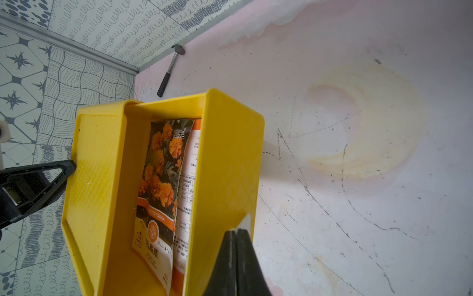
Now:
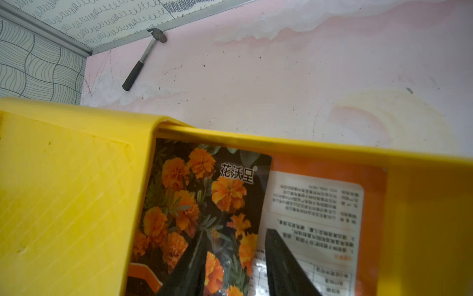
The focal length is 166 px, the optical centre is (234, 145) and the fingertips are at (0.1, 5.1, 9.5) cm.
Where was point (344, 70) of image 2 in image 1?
[318, 52]
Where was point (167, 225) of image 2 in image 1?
[152, 172]
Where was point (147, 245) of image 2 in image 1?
[146, 186]
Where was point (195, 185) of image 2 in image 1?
[163, 145]
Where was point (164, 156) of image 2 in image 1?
[153, 132]
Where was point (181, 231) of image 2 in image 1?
[157, 173]
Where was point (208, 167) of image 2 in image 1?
[169, 134]
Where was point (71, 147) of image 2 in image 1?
[103, 124]
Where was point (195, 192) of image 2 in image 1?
[163, 149]
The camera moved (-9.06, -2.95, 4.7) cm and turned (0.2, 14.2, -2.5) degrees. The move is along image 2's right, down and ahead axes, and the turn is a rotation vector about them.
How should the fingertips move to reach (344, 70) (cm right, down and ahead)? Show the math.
Match in image 1: (318, 52)
Lens distortion: small
Without the rotation = (318, 52) rotated by (-0.2, -14.2, 2.5) degrees = (275, 63)
Parallax in x = 275 - 344 = -69 px
Pixels from centre = 275 - 234 = 41 px
Depth = (focal length × move right - pixels from centre × move ahead) / parallax = (166 × (-9.06) - 41 × 4.7) / (-69) = (-1503.96 - 192.7) / (-69) = -1696.66 / (-69) = 24.6 cm
Right of the camera ≈ 16.4 cm
Down from the camera ≈ -10.3 cm
From the fingertips = (right, down, depth) - fingertips = (16.4, -10.3, 24.6) - (0.1, 5.1, 9.5) = (16.3, -15.4, 15.1) cm
Would closing now pinch that exact spot? no
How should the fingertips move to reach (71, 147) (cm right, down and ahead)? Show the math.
Match in image 1: (103, 124)
Lens distortion: small
Without the rotation = (103, 124) rotated by (-0.2, -14.2, 2.5) degrees = (19, 110)
Parallax in x = 19 - 71 = -52 px
Pixels from centre = 19 - 234 = -215 px
Depth = (focal length × move right - pixels from centre × move ahead) / parallax = (166 × (-9.06) - (-215) × 4.7) / (-52) = (-1503.96 - (-1010.5)) / (-52) = -493.46 / (-52) = 9.5 cm
Right of the camera = (x - centre x) × depth / focal length = (71 - 234) × 9.5 / 166 = -9.3 cm
Down from the camera = (y - centre y) × depth / focal length = (147 - 145) × 9.5 / 166 = 0.1 cm
From the fingertips = (right, down, depth) - fingertips = (-9.3, 0.1, 9.5) - (0.1, 5.1, 9.5) = (-9.4, -5.0, 0.0) cm
Would closing now pinch that exact spot? no
